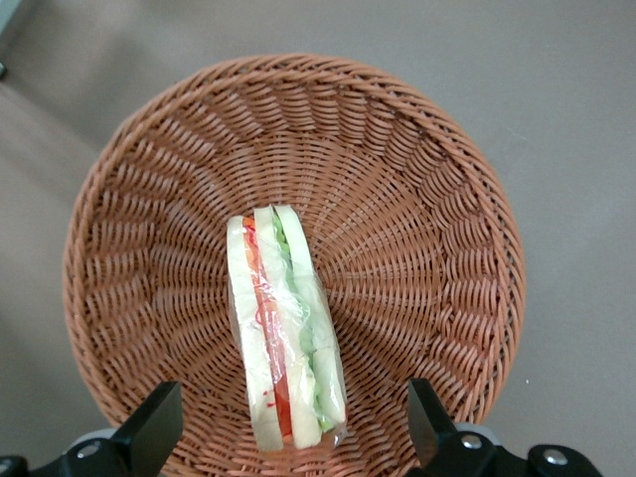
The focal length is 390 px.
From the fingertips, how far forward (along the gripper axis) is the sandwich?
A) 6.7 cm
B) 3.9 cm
B) 3.9 cm

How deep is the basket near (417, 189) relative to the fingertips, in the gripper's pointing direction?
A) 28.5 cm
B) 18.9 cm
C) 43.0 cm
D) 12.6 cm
D) 12.6 cm

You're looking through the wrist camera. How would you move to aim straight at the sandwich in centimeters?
Left 0.7 cm, up 0.2 cm

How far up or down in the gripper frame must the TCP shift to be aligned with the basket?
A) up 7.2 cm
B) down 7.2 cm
A) up 7.2 cm

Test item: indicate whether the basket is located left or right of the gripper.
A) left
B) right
B) right

